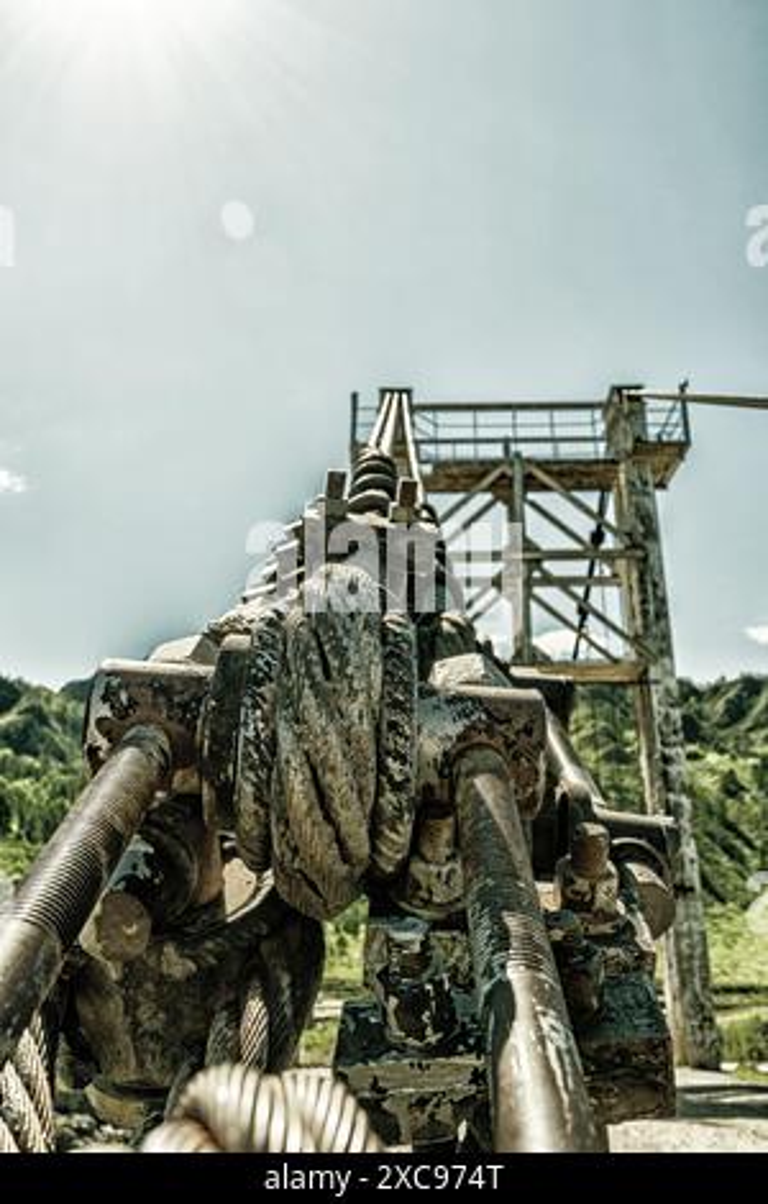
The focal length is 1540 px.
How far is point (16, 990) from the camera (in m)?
1.330
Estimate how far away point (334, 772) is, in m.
1.438
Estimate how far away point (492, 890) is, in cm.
138.5
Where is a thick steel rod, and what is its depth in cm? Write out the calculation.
Position in the image: (518, 974)
Endpoints: (472, 749), (549, 1148)
Size in pixels = sqrt((549 - 472)**2 + (1148 - 749)**2) = 406 px
True size ~ 35.0 cm
Distance = focal length * true size / size in pixels = 1540 * 35.0 / 406 = 132.8 cm
